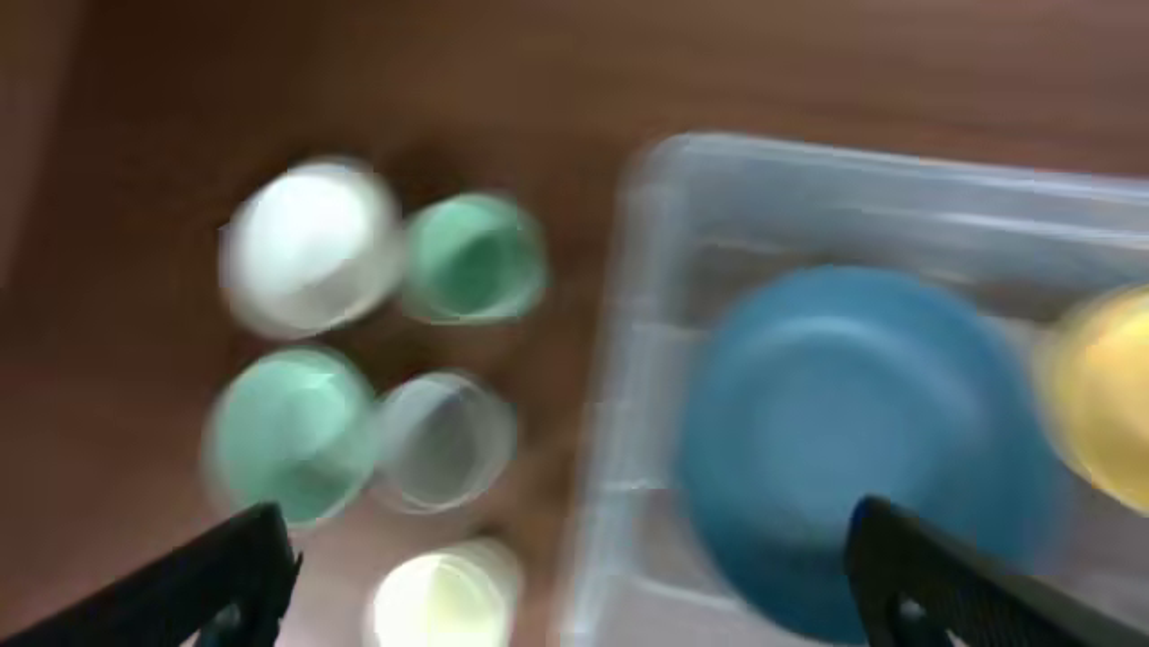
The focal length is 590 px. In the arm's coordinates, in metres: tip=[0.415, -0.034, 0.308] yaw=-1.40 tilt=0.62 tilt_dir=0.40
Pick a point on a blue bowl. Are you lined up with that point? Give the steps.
Blue bowl: at (862, 441)
Where the gripper would land, going straight down: (647, 441)
Error right in the picture ≈ 0.134 m
Error up in the picture ≈ 0.003 m
Picture right, in the arm's axes = (cos(yaw), sin(yaw)) = (cos(-1.40), sin(-1.40)) = (0.170, -0.985)
Picture up, in the arm's axes = (-sin(yaw), cos(yaw)) = (0.985, 0.170)
Move = error right × picture right + error up × picture up = 0.134 × (0.170, -0.985) + 0.003 × (0.985, 0.170) = (0.026, -0.131) m
Target = tip + move = (0.415, -0.034) + (0.026, -0.131) = (0.441, -0.165) m
Length of the move = √(0.026² + (-0.131)²) = 0.134 m
Lined up (within 0.02 m)? 0.134 ≥ 0.02, so no
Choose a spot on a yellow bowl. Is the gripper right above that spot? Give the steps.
Yellow bowl: at (1105, 396)
Where the gripper would land, going straight down: (647, 441)
Error right in the picture ≈ 0.265 m
Error up in the picture ≈ 0.031 m
Picture right, in the arm's axes = (cos(yaw), sin(yaw)) = (cos(-1.40), sin(-1.40)) = (0.170, -0.985)
Picture up, in the arm's axes = (-sin(yaw), cos(yaw)) = (0.985, 0.170)
Move = error right × picture right + error up × picture up = 0.265 × (0.170, -0.985) + 0.031 × (0.985, 0.170) = (0.076, -0.256) m
Target = tip + move = (0.415, -0.034) + (0.076, -0.256) = (0.491, -0.290) m
Length of the move = √(0.076² + (-0.256)²) = 0.267 m
Lined up (within 0.02 m)? 0.267 ≥ 0.02, so no
